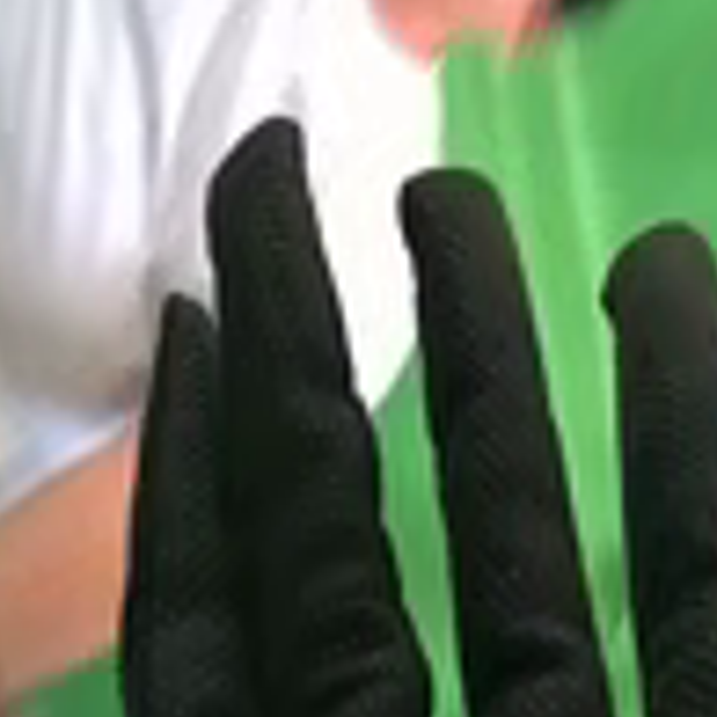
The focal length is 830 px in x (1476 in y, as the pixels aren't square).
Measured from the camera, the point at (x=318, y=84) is 73.7 cm away.
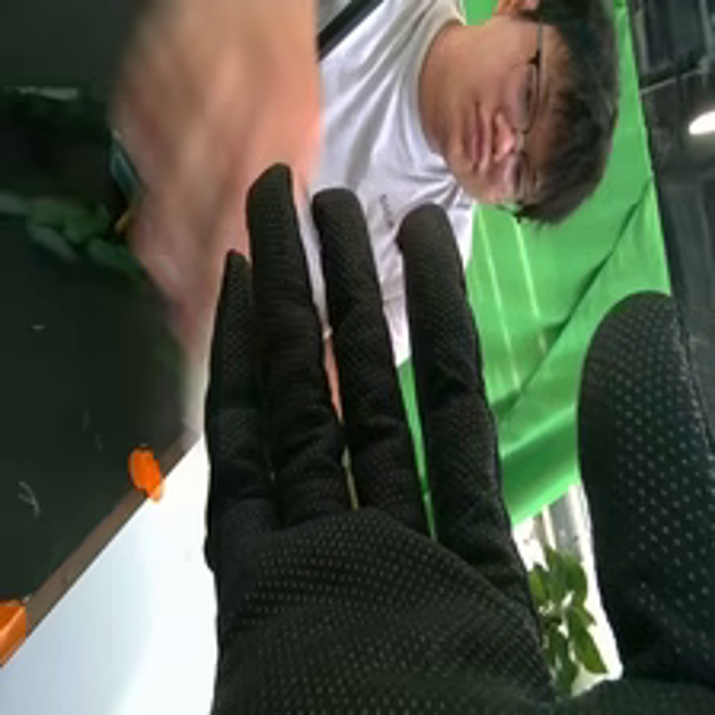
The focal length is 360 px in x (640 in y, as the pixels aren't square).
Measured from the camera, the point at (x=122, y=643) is 16.7 cm away.
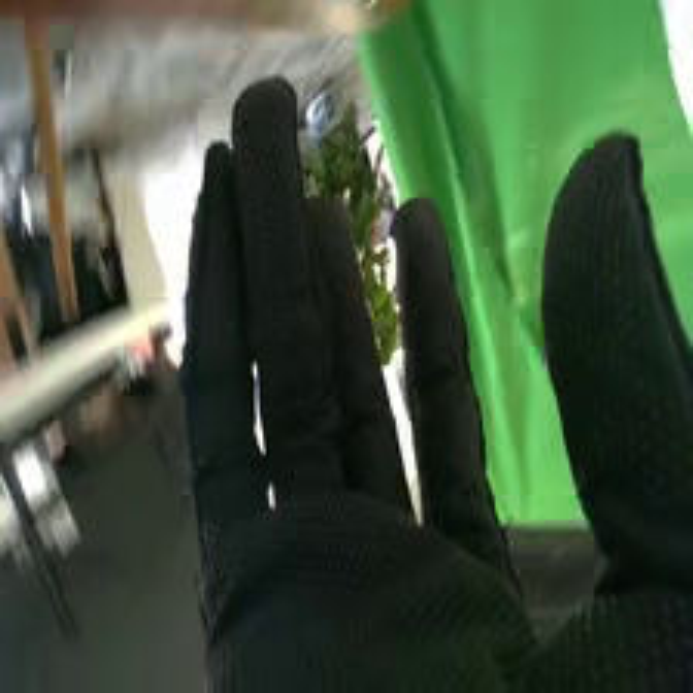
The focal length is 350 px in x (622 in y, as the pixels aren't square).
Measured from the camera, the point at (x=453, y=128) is 123.7 cm away.
